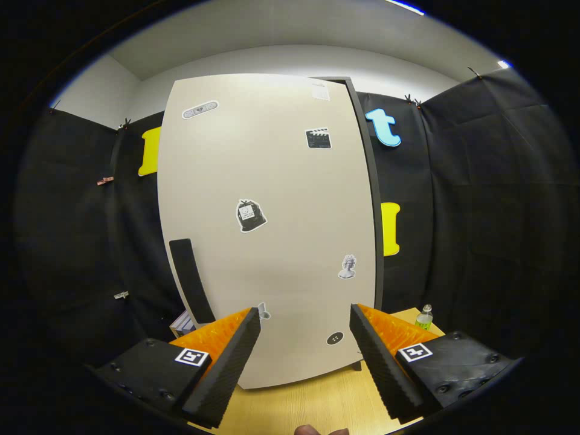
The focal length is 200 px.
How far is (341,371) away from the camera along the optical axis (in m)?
0.420

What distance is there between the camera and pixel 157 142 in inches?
28.84

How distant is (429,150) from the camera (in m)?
0.797

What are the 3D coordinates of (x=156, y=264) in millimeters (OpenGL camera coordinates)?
(-647, -251, -773)

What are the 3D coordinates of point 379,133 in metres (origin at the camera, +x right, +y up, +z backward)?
(0.415, 0.461, -0.792)

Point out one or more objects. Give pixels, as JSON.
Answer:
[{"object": "closed cabinet door", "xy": [267, 229]}]

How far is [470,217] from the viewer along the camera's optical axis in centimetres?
60.9

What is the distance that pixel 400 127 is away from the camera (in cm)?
79.8

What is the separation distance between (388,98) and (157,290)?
1.656 metres

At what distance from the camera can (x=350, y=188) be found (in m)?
0.310

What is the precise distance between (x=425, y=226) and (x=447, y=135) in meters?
0.557

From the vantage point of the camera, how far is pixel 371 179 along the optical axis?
1.057 ft

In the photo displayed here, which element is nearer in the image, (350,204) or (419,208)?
(350,204)

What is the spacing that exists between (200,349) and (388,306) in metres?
1.098

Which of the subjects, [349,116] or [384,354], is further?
[349,116]

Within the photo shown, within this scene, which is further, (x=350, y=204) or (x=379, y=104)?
(x=379, y=104)

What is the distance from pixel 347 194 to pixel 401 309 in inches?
39.89

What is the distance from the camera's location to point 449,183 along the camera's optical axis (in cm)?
71.8
